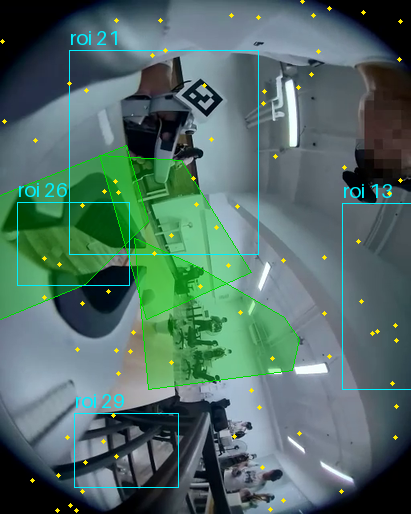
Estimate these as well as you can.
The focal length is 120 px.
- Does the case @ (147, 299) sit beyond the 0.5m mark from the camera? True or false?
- True
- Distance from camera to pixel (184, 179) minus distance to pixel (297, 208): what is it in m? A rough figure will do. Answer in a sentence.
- Taking pixel (297, 208) as the reference, pixel (184, 179) is farther away by 0.9m.
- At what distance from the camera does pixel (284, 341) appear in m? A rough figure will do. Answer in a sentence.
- From the viewpoint of this photo, pixel (284, 341) is 3.4m away.
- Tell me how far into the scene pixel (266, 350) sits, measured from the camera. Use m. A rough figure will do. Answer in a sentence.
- The z-distance from the camera to pixel (266, 350) is 4.2m.
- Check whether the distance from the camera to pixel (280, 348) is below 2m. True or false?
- False
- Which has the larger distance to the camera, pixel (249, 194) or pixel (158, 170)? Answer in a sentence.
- Between pixel (249, 194) and pixel (158, 170), the object deeper in the scene is pixel (249, 194).
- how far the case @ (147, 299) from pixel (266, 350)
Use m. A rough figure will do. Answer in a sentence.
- The straight-line distance between the case @ (147, 299) and pixel (266, 350) is 6.0m.
